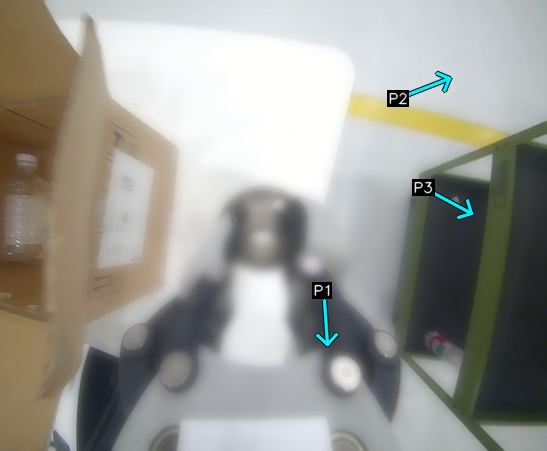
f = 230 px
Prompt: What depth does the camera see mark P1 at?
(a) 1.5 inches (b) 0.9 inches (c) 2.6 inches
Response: (c)

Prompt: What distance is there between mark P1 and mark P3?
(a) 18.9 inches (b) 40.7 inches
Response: (b)

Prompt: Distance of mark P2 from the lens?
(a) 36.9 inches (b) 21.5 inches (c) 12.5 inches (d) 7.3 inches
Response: (a)

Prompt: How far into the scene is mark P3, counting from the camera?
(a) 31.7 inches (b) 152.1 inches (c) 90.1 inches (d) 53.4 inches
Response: (a)

